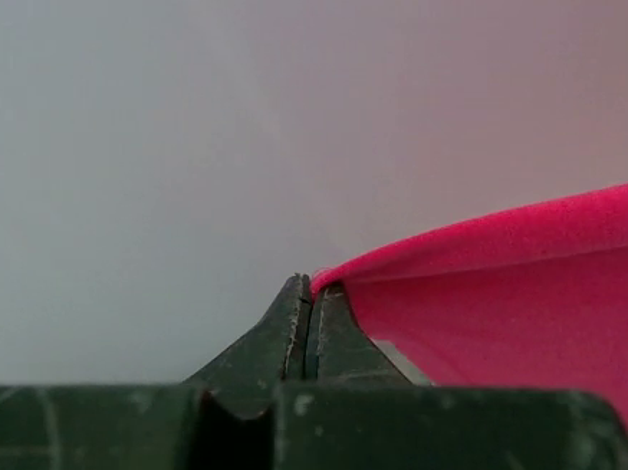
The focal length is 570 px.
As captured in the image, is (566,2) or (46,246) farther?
(46,246)

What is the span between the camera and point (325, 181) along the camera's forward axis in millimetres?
368

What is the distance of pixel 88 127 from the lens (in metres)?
0.310

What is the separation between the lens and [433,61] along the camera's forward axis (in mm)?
310

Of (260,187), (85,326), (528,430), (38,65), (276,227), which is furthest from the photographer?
(85,326)

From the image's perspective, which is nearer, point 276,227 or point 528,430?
point 528,430

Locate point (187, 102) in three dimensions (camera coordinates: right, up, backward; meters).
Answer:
(-0.068, 0.072, -0.308)

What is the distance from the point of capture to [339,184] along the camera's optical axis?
37.3 centimetres

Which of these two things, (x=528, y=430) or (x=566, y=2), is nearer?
(x=528, y=430)

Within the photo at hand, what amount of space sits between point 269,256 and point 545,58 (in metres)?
0.227

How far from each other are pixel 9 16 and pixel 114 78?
5.2 centimetres

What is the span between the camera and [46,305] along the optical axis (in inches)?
16.55

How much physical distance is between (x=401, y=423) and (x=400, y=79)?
303 mm

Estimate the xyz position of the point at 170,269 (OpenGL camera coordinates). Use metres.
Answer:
(-0.103, -0.025, -0.412)

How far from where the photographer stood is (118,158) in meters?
0.329

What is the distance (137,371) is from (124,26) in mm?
336

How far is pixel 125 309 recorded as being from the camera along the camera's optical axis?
441 mm

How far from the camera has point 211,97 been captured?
30.6 centimetres

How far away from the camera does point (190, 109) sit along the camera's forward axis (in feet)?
1.020

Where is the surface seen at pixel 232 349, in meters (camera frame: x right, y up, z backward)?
(-0.014, -0.020, -0.098)

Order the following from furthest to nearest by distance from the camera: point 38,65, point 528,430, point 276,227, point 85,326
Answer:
point 85,326 > point 276,227 > point 38,65 > point 528,430

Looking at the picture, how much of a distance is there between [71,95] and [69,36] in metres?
0.034

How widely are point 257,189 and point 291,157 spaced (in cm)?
3.3
